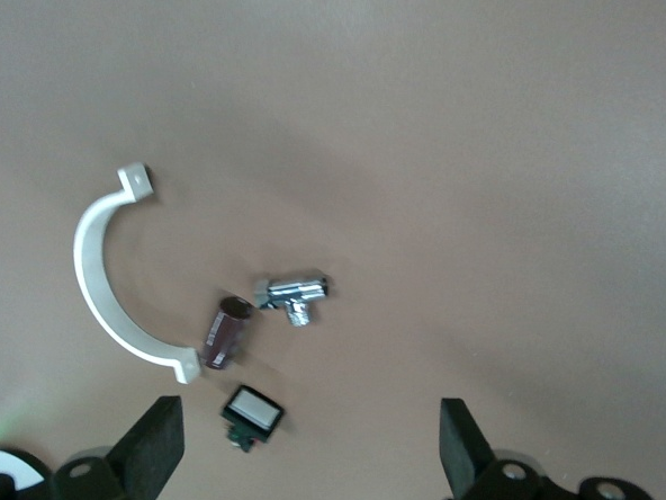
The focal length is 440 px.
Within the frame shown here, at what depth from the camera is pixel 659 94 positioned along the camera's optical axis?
0.25 meters

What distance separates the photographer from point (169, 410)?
13.8cm

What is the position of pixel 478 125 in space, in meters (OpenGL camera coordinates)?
(0.095, 0.081, -0.285)

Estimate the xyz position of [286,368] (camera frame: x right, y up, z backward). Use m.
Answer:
(-0.042, -0.106, -0.389)

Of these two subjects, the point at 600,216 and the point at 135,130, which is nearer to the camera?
the point at 600,216

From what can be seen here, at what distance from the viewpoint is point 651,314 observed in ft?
0.94

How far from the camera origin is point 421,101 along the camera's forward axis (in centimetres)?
29.1

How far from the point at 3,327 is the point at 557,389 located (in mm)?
560

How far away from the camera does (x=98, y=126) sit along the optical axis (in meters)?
0.37

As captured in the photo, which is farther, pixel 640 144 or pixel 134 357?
pixel 134 357

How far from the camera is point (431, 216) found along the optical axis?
0.31 metres

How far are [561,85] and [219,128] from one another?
239 mm

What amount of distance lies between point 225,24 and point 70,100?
0.16m

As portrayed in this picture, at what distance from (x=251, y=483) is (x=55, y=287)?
28.3cm

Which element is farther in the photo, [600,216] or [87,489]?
[600,216]

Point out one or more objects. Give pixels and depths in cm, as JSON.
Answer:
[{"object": "white curved bracket", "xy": [99, 286], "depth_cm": 41.1}, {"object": "brown cylinder", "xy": [227, 331], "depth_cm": 36.1}, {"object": "chrome fitting", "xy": [294, 297], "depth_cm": 34.3}]

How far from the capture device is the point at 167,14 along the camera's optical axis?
32.3 cm

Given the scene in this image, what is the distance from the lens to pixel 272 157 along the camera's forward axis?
333mm
